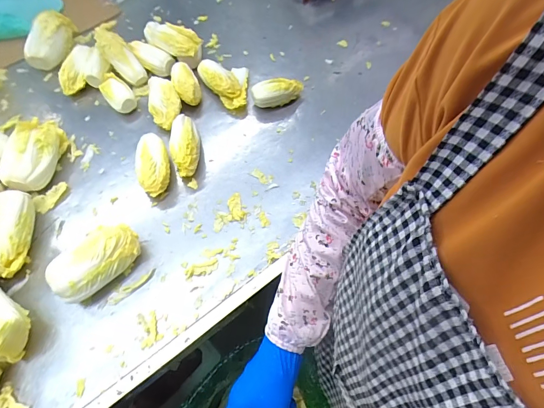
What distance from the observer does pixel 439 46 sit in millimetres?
223

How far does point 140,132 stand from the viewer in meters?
0.690

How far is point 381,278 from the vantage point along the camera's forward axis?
250mm

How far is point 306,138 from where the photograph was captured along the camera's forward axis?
27.01 inches

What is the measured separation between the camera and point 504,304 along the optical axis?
189 mm

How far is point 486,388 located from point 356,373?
153mm

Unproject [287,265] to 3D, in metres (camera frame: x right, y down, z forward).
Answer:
(0.020, 0.075, 0.427)

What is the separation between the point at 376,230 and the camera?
0.265 m

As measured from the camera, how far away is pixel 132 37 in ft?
2.900

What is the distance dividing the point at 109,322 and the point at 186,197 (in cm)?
23.4

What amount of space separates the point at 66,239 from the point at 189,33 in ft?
1.531

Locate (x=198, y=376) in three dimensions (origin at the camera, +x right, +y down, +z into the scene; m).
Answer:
(-0.168, 0.393, 0.786)

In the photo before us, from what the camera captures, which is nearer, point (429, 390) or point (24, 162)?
point (429, 390)

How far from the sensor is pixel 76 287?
0.484 m

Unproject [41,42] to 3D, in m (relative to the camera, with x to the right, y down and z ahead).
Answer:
(-0.512, -0.360, 0.767)

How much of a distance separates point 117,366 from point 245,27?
0.769 metres

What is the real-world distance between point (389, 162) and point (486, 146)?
10.6 centimetres

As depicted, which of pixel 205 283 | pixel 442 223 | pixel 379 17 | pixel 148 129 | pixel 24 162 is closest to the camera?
pixel 442 223

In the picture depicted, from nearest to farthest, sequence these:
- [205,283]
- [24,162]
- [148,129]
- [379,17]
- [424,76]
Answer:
[424,76]
[205,283]
[24,162]
[148,129]
[379,17]

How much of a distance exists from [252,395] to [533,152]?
1.180 feet

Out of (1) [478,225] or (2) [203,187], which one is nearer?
(1) [478,225]

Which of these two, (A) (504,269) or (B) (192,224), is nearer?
(A) (504,269)

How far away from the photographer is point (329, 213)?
0.394 m
